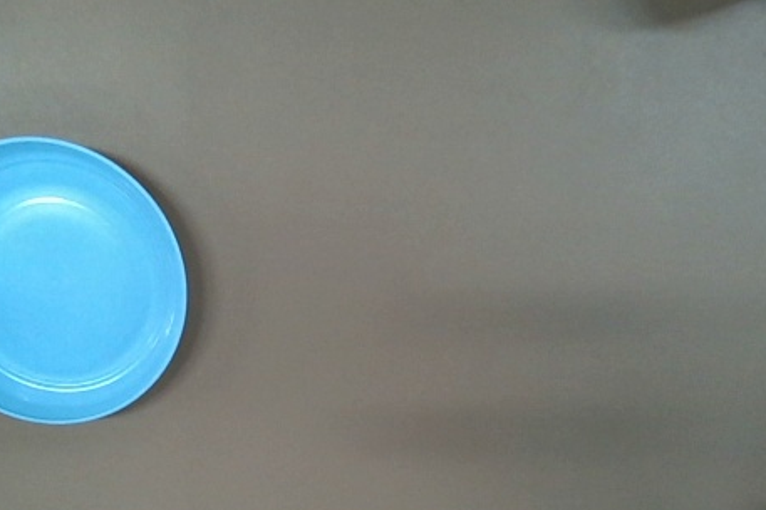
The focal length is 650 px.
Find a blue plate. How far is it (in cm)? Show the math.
Pixel: (42, 272)
Opposite edges: (43, 138), (43, 421)
Span in pixels = 421 - 138 = 283 px
True span ~ 19.8 cm
Depth = focal length * true span / span in pixels = 650 * 19.8 / 283 = 45.5 cm
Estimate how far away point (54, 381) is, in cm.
47.7
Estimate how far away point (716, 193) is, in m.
0.43
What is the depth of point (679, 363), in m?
0.47
